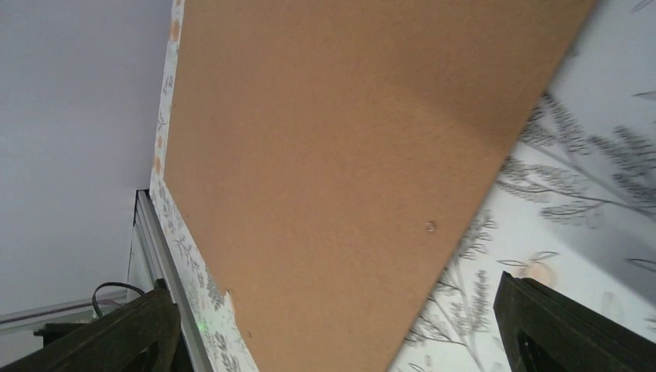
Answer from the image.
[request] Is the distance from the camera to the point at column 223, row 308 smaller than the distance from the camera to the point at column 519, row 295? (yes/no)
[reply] No
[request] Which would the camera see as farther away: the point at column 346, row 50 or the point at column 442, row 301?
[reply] point at column 346, row 50
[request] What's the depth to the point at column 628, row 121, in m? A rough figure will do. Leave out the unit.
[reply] 0.10
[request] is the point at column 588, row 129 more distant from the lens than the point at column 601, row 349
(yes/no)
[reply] Yes
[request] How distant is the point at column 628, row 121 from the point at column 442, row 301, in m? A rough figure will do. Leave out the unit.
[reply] 0.09
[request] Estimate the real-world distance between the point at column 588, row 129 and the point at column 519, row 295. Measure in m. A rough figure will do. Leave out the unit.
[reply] 0.06
